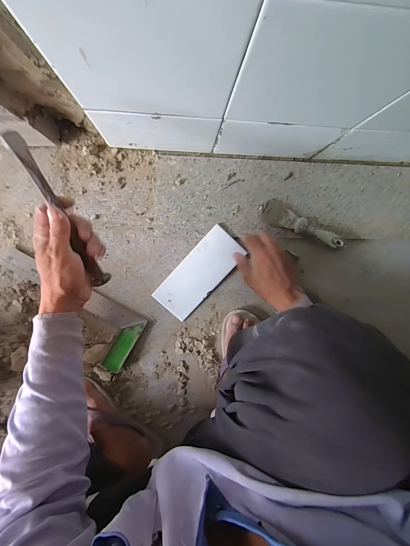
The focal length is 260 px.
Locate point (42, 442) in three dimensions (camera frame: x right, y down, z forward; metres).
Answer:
(-0.171, 0.178, 0.274)

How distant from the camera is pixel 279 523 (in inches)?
7.98

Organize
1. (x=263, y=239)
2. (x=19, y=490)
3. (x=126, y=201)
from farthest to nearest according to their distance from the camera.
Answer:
(x=126, y=201), (x=263, y=239), (x=19, y=490)

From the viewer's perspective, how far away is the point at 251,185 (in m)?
0.519

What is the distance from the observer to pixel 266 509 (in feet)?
0.704

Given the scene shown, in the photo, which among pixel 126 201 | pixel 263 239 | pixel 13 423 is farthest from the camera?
pixel 126 201

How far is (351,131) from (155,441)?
689mm

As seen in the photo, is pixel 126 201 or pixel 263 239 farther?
pixel 126 201

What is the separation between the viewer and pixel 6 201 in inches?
19.47

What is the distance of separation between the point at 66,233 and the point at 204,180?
29.0 cm

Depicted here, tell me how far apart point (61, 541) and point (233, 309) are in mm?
410

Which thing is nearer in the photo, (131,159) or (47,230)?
(47,230)

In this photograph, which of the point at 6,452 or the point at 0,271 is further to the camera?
the point at 0,271

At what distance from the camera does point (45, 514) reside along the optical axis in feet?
0.816

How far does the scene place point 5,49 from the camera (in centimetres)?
26.9

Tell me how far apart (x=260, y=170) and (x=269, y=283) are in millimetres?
232

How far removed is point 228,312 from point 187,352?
0.124 m

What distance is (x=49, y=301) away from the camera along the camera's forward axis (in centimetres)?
30.5

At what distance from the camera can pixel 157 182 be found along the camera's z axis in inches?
19.98

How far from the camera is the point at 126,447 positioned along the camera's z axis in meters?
0.512

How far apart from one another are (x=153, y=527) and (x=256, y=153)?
562mm

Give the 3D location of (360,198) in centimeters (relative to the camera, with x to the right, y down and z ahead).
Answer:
(31.0, -15.0, 52.8)

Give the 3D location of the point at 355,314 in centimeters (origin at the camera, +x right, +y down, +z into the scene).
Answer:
(33.2, 9.2, 58.4)
